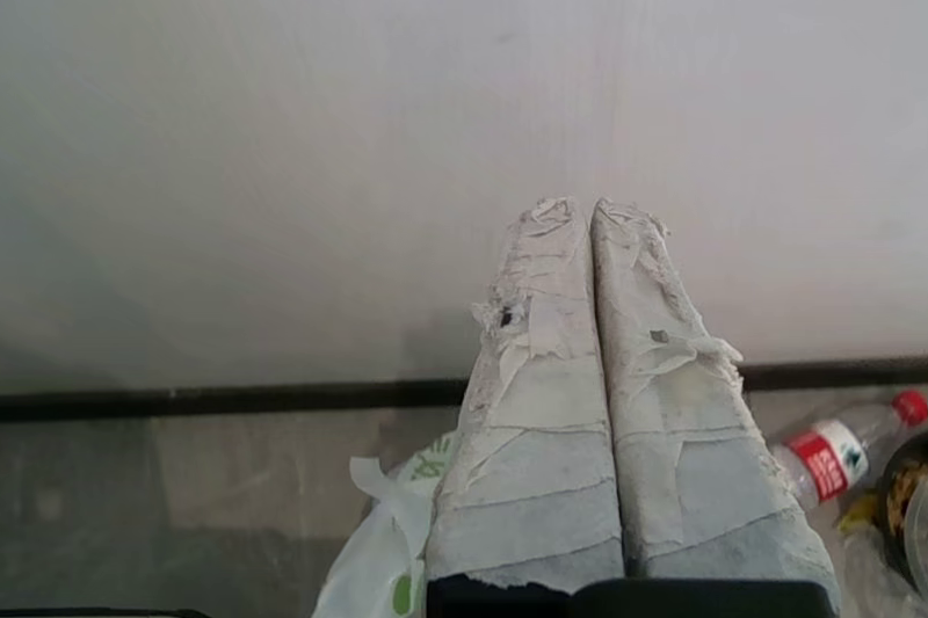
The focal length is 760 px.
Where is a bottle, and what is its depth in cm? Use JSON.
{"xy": [825, 455], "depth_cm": 66.8}
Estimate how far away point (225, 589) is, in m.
0.690
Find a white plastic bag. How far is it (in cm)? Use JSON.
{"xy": [371, 597], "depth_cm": 44.9}
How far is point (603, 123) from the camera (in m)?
0.448
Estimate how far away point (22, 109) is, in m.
0.423
